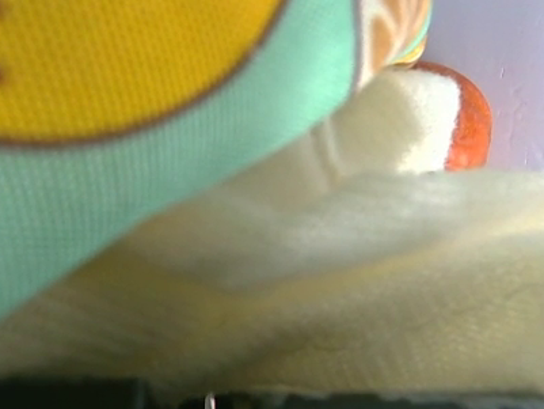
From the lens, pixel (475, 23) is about 21.5 inches away.
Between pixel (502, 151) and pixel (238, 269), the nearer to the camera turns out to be pixel (238, 269).
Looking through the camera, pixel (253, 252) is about 2.7 inches away.
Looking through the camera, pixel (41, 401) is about 1.2 inches away.
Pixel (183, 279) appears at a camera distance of 2.7 inches.
